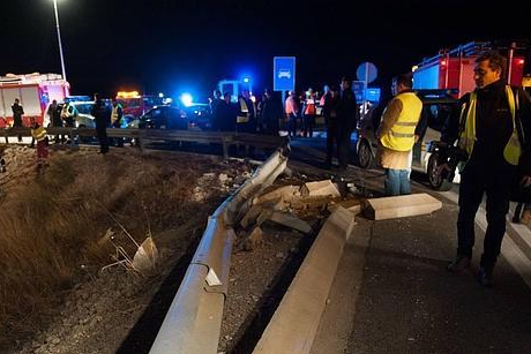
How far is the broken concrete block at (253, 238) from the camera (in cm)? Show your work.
Endpoints: (260, 226), (246, 251)
Actual span ≈ 27.3 cm
Span in pixels = √((260 − 246)² + (251 − 226)²) = 29 px
Focal length ≈ 500 px
Depth = focal length × actual span / span in pixels = 500 × 27.3 / 29 = 470.7 cm
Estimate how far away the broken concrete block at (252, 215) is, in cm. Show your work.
Endpoints: (264, 206), (241, 229)
Actual span ≈ 35.6 cm
Span in pixels = √((264 − 241)² + (229 − 206)²) = 33 px
Depth = focal length × actual span / span in pixels = 500 × 35.6 / 33 = 539.4 cm
